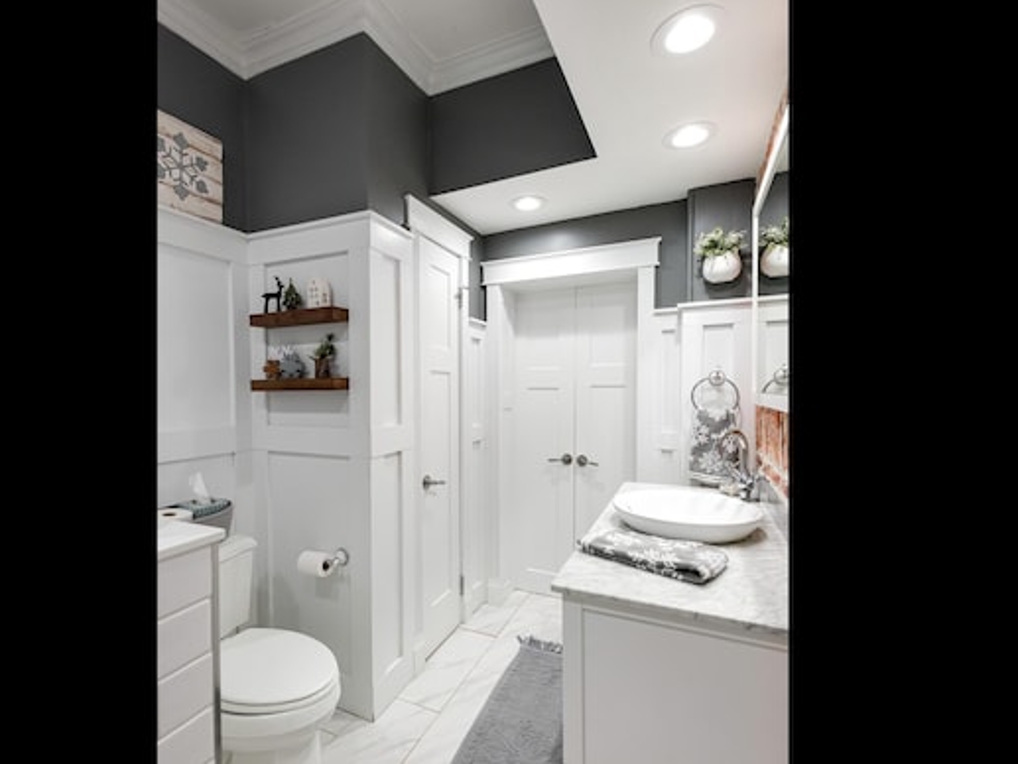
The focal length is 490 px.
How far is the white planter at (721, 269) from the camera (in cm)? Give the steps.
Edge pixels: (701, 268), (742, 268)
True size ≈ 16.5 cm
Apparent size = 742 - 701 = 41 px
Distance from the camera = focal length * true size / apparent size = 490 * 16.5 / 41 = 197.2 cm
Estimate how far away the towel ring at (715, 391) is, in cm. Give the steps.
Edge pixels: (690, 395), (740, 395)
True size ≈ 21.4 cm
Apparent size = 740 - 690 = 50 px
Distance from the camera = focal length * true size / apparent size = 490 * 21.4 / 50 = 209.7 cm
